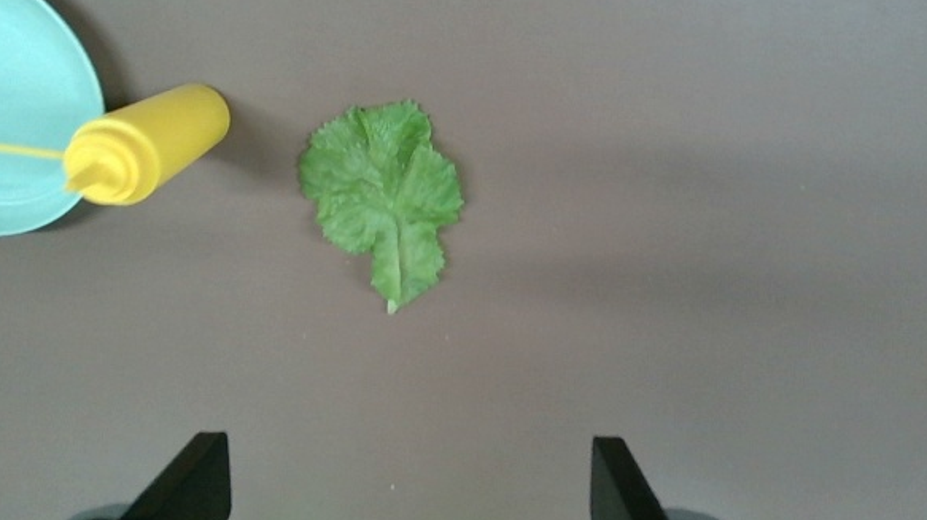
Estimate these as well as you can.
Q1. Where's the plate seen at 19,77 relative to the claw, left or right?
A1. left

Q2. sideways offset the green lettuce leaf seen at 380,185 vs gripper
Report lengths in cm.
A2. left: 4.4 cm

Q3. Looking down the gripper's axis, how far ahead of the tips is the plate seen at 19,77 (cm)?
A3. approx. 29.4 cm

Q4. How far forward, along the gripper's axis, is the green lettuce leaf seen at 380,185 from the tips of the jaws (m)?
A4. approx. 0.310 m

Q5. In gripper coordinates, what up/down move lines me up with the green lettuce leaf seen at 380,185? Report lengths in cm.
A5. up: 5.6 cm

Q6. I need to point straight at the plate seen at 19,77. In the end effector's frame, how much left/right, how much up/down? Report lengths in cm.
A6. left: 30.0 cm and up: 13.4 cm

